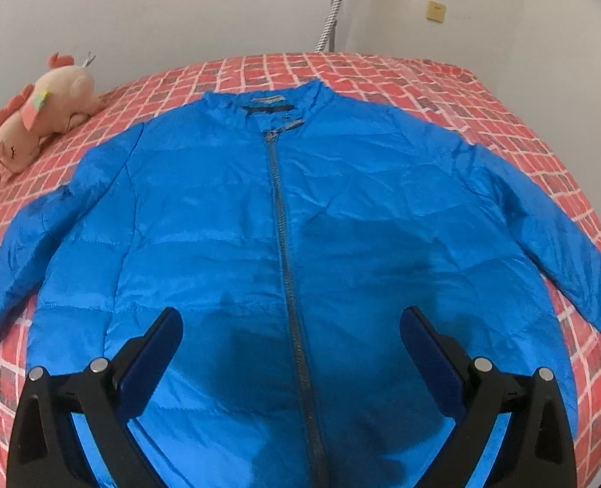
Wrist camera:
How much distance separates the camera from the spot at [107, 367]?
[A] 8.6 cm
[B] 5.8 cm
[B] 5.8 cm
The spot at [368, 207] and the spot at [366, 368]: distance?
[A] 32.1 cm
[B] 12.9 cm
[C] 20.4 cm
[B] 12.9 cm
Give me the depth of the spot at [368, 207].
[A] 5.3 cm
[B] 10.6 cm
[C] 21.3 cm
[C] 21.3 cm
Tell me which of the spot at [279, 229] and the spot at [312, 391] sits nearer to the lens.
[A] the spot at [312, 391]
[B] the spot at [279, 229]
[A] the spot at [312, 391]
